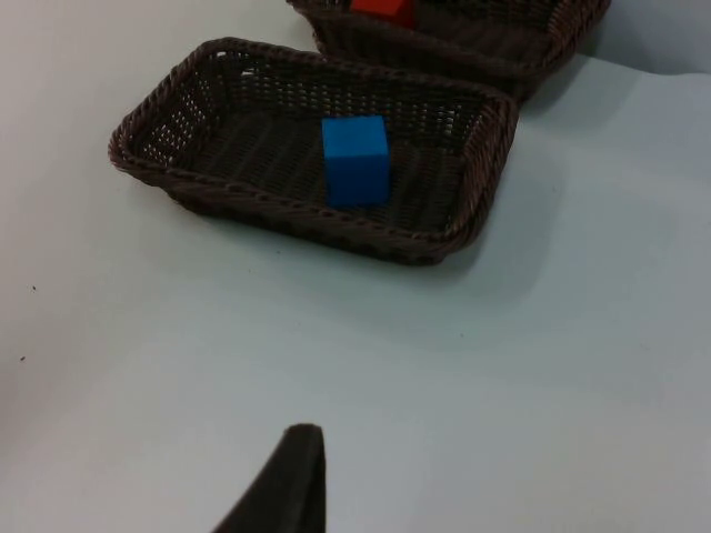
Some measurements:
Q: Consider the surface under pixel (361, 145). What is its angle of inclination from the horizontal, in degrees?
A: 3 degrees
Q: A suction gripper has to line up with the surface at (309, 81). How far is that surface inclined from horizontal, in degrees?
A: 69 degrees
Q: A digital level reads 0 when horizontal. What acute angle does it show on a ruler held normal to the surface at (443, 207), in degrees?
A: 89 degrees
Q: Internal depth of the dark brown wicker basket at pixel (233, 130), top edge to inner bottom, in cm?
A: 5.1 centimeters
